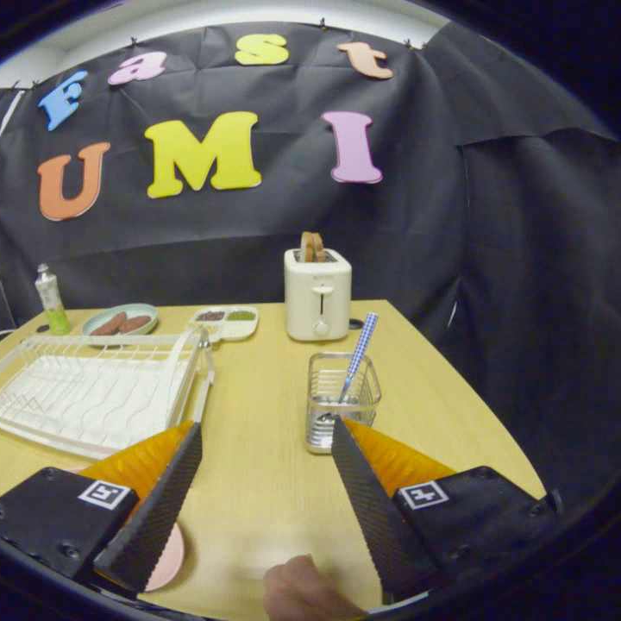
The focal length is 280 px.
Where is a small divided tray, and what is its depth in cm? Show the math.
Position in the image: (227, 323)
Edges: (197, 324), (257, 324)
Size in pixels = 257 - 197 = 60 px
True size: about 13.9 cm
Depth = focal length * true size / size in pixels = 280 * 13.9 / 60 = 64.9 cm
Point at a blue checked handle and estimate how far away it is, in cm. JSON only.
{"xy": [357, 353], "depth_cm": 29.7}
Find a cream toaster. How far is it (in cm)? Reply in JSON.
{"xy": [316, 294], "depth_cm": 49.7}
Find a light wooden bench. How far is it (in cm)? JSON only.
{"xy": [263, 484], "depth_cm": 24.9}
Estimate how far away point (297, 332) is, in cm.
54.8
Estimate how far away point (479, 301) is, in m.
0.696
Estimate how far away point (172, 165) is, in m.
0.668
